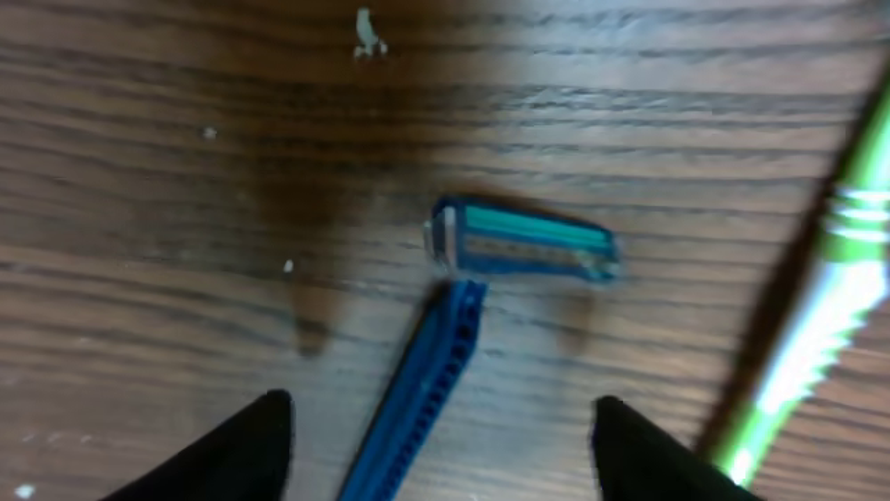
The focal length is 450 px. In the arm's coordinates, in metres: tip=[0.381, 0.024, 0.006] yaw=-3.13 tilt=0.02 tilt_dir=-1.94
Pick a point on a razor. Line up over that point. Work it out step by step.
Razor: pixel (522, 240)
Where the gripper would land: (443, 388)
Offset right in the image ≈ 0.015 m
Offset up in the image ≈ 0.034 m
Image right, in the arm's axes = (cos(yaw), sin(yaw)) = (cos(-3.13), sin(-3.13)) = (-1.000, -0.012)
Image up, in the arm's axes = (-sin(yaw), cos(yaw)) = (0.012, -1.000)
Move = offset right * image right + offset up * image up = 0.015 * (-1.000, -0.012) + 0.034 * (0.012, -1.000) = (-0.015, -0.034) m
Target = tip + move = (0.381, 0.024) + (-0.015, -0.034) = (0.366, -0.010) m
Length of the move = sqrt((-0.015)^2 + (-0.034)^2) = 0.037 m
Already lined up (within 0.02 m)? 0.037 >= 0.02, so no
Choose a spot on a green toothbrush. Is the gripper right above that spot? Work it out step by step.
Green toothbrush: pixel (816, 323)
Where the gripper would land: (443, 388)
Offset right in the image ≈ 0.079 m
Offset up in the image ≈ 0.018 m
Image right, in the arm's axes = (cos(yaw), sin(yaw)) = (cos(-3.13), sin(-3.13)) = (-1.000, -0.012)
Image up, in the arm's axes = (-sin(yaw), cos(yaw)) = (0.012, -1.000)
Move = offset right * image right + offset up * image up = 0.079 * (-1.000, -0.012) + 0.018 * (0.012, -1.000) = (-0.079, -0.019) m
Target = tip + move = (0.381, 0.024) + (-0.079, -0.019) = (0.302, 0.005) m
Length of the move = sqrt((-0.079)^2 + (-0.019)^2) = 0.081 m
Lined up (within 0.02 m)? 0.081 >= 0.02, so no
